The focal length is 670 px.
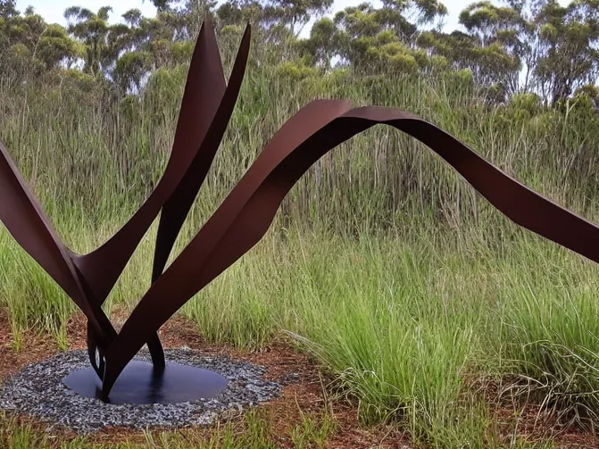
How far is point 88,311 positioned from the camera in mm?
2090

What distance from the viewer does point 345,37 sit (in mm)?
13556

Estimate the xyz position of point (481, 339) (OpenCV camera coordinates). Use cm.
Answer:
(76, 48, 277)

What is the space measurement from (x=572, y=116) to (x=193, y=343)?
5028mm

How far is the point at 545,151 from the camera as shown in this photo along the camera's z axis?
594 centimetres

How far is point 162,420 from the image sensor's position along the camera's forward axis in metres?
2.02

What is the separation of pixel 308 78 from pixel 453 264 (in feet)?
9.54

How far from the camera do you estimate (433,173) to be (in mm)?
5278

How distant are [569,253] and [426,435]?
197cm

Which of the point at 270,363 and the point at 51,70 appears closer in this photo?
the point at 270,363

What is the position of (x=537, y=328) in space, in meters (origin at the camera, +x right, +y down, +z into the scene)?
(0.91, 0.40, 2.57)

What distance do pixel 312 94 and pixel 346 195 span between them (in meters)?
1.28

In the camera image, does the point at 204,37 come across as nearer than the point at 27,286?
Yes

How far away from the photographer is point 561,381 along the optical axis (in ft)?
7.75

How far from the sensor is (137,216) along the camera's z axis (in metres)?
2.18

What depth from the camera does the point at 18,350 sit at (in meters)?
2.74

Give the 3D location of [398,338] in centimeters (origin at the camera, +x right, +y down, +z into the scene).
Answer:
(34, 40, 232)

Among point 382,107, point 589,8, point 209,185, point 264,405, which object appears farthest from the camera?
point 589,8

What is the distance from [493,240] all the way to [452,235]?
41cm

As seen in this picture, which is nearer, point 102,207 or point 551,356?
point 551,356

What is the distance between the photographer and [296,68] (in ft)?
21.8

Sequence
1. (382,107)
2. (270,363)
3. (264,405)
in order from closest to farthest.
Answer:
1. (382,107)
2. (264,405)
3. (270,363)

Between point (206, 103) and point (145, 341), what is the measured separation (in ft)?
2.75
